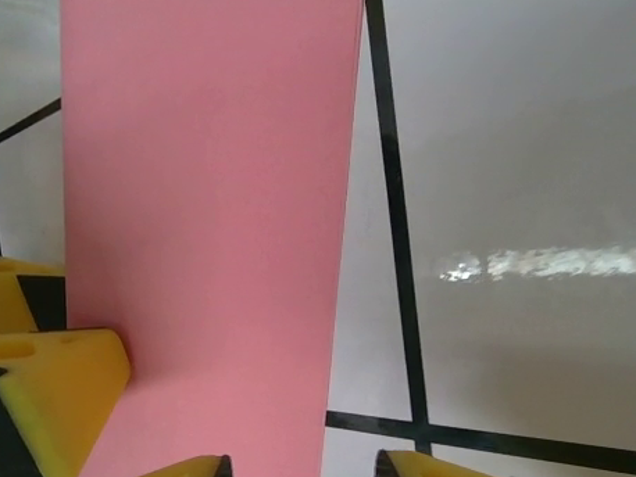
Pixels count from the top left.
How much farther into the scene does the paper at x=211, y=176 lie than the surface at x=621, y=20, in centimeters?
5.1
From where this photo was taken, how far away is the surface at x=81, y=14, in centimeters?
14.7
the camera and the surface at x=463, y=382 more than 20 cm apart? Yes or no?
No.
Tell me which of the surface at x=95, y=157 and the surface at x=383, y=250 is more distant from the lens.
surface at x=95, y=157
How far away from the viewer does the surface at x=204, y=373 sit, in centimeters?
14.5
